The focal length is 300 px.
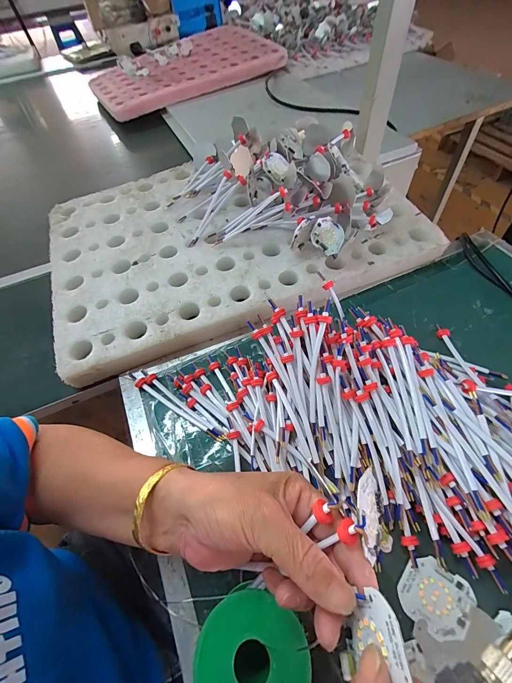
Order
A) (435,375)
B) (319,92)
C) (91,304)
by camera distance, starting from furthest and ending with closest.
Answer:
(319,92) → (91,304) → (435,375)

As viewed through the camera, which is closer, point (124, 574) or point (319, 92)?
point (124, 574)

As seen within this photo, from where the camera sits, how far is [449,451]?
0.853 feet

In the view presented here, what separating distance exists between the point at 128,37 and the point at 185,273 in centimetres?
123.3

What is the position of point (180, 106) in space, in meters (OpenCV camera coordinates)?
(-0.211, -0.658, 0.854)

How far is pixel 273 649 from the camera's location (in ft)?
0.601

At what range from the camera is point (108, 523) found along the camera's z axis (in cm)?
22.4

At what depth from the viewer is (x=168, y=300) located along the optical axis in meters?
0.402

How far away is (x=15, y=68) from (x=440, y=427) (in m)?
1.774

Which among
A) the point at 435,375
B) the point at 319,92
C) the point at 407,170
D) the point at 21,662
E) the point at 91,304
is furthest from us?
the point at 319,92

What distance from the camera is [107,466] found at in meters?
0.236

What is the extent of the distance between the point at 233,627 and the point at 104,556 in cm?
24.4

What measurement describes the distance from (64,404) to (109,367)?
81 millimetres

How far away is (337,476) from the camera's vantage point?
0.282 m

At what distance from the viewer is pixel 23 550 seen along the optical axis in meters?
0.210

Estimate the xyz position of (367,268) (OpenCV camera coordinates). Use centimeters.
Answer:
(15.2, -9.9, 41.5)

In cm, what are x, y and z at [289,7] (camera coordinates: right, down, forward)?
(13.7, -136.5, 124.6)

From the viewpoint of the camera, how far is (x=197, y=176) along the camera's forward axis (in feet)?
1.710

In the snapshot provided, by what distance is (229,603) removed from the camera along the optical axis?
19.6 cm

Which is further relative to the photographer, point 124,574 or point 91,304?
point 91,304

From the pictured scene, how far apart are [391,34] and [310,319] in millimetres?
452

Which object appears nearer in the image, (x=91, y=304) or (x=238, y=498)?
(x=238, y=498)

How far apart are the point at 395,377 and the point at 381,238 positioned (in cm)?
24.6
